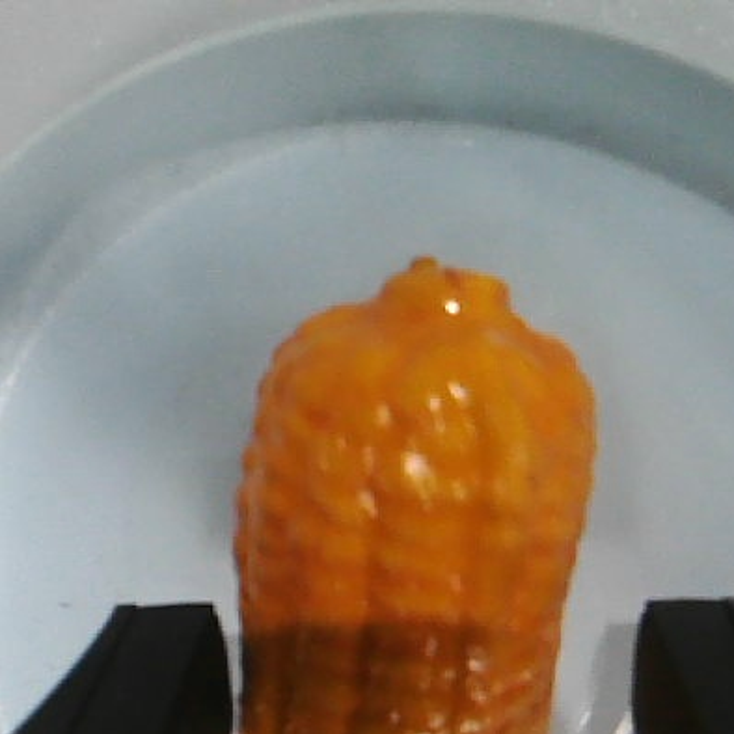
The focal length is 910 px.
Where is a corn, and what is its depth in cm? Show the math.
Position in the image: (412, 494)
Edges: (238, 566), (563, 600)
Size in the image = √((563 - 238)² + (600 - 566)²) = 327 px
True size ≈ 3.9 cm
Distance = focal length × true size / size in the image = 910 × 3.9 / 327 = 10.9 cm
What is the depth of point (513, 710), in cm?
11.0
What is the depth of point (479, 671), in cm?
10.6
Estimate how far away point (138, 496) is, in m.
0.156
